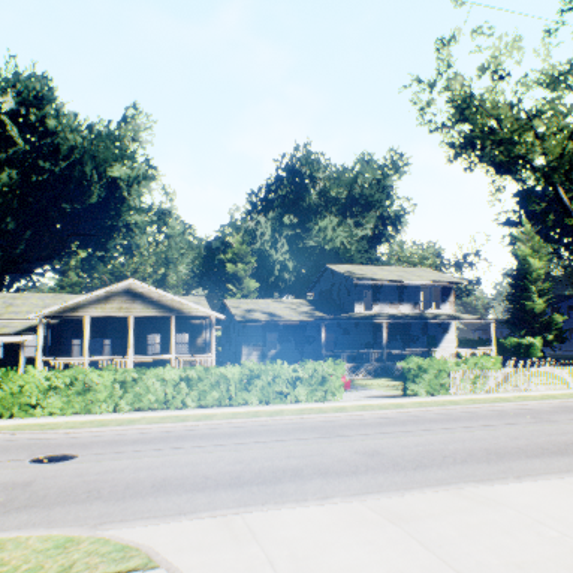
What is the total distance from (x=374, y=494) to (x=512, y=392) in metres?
18.4

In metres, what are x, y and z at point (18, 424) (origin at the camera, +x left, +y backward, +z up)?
(9.38, -16.58, -4.84)

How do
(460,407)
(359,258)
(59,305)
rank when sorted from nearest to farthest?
(460,407) → (59,305) → (359,258)

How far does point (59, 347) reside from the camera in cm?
3123

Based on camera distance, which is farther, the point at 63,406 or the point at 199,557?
the point at 63,406

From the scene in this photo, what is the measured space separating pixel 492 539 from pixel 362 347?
35.2m

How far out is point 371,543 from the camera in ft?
21.5

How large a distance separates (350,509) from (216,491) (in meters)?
2.67

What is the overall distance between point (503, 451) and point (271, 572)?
8.48 meters

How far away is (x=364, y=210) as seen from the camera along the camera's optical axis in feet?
202

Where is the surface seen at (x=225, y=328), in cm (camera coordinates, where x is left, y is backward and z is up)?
(592, -4591, -411)

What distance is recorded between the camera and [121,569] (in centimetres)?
581

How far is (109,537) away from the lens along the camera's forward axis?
6.75m

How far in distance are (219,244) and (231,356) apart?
2193cm

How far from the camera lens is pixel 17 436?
48.6 feet

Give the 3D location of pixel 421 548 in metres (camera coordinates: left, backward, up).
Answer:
(-1.82, -6.43, -3.55)

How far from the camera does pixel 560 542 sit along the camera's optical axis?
661 cm

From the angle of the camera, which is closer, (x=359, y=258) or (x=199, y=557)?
(x=199, y=557)

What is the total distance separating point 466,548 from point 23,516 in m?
6.96

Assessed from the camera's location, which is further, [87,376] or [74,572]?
[87,376]

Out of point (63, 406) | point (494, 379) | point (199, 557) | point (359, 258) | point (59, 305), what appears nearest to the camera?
point (199, 557)

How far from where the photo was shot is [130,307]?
95.7 ft

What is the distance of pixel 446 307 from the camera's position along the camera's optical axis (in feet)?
146
